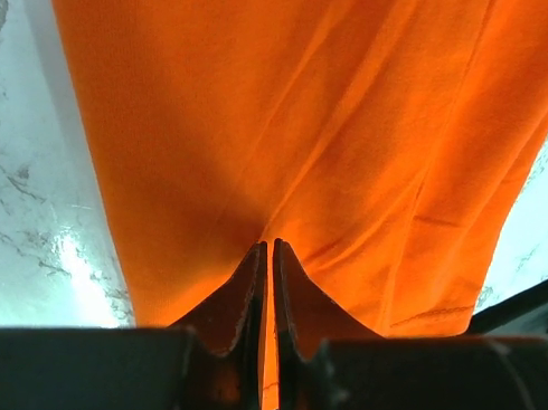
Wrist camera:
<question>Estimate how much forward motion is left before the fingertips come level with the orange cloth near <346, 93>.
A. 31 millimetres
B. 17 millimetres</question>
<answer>A.</answer>
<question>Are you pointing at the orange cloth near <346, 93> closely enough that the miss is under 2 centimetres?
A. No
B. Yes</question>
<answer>A.</answer>
